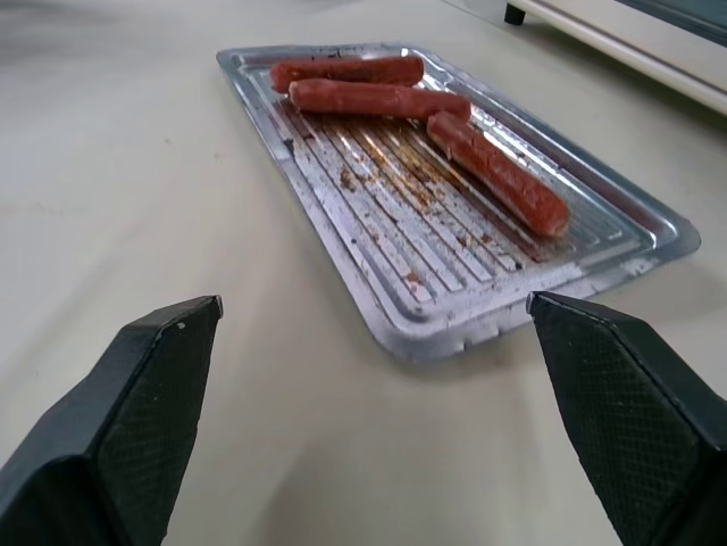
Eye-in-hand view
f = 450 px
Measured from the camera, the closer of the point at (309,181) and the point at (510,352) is the point at (510,352).
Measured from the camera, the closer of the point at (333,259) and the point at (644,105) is the point at (333,259).
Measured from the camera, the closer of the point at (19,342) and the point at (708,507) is the point at (708,507).
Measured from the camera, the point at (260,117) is twenty-one centimetres away.
